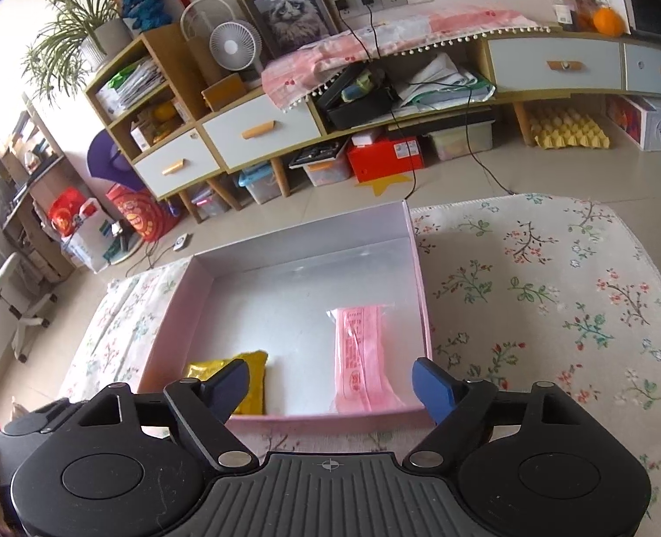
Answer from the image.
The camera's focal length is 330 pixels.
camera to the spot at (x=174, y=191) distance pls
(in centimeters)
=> Approximately 117.5 cm.
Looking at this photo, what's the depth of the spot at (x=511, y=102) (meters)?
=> Depth: 0.751 m.
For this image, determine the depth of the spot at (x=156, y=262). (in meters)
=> Approximately 1.261 m.
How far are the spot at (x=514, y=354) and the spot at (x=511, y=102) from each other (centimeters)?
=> Somewhere around 87.0 cm.
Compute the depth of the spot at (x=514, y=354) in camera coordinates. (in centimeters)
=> Around 20.0 cm.
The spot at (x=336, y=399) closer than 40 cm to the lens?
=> Yes
